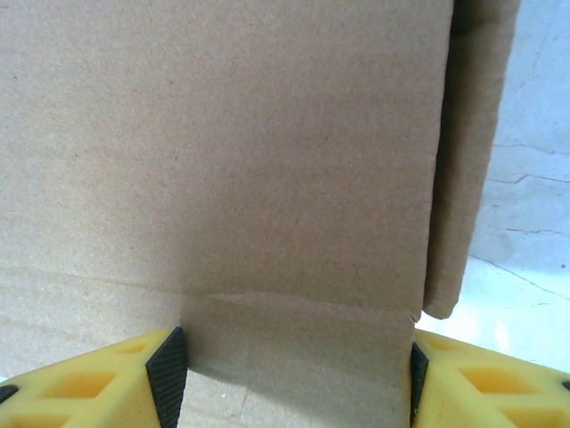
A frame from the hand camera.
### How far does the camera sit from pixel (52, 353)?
4.7in

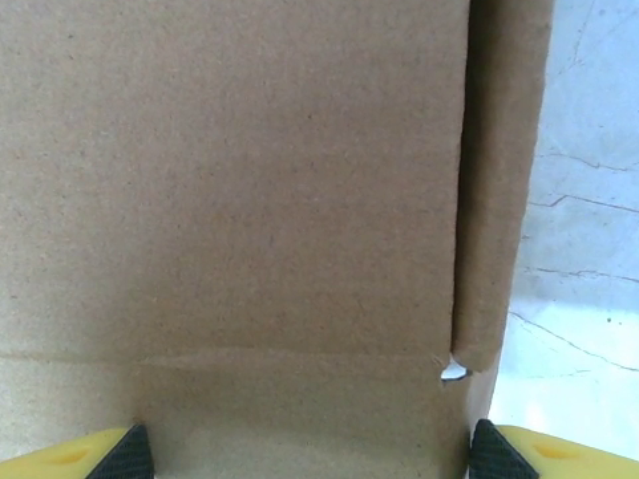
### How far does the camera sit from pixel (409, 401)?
3.5in

